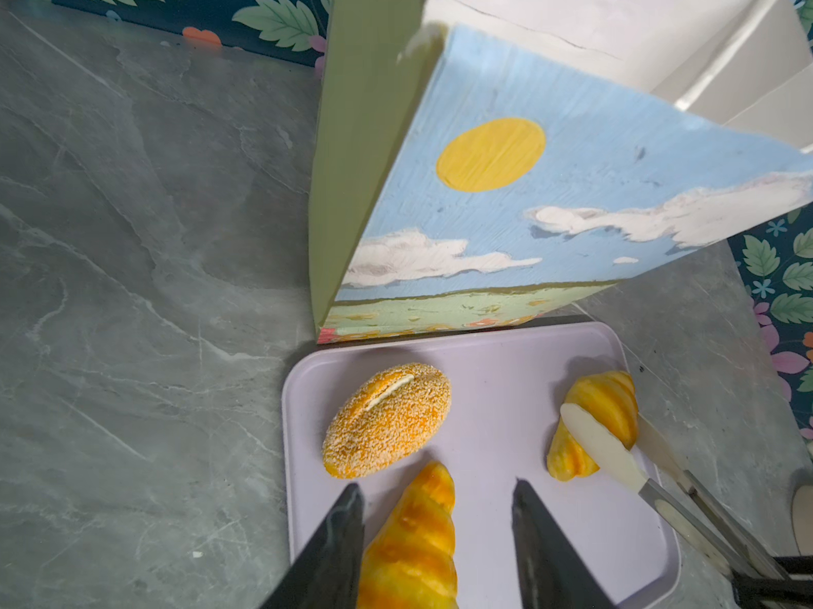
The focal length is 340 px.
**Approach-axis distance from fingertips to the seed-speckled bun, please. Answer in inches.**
5.1

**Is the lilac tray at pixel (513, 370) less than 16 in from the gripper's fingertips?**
Yes.

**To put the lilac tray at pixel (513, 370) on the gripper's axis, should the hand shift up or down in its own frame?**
down

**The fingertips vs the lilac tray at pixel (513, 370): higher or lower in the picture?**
Lower.

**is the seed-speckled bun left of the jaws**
Yes.

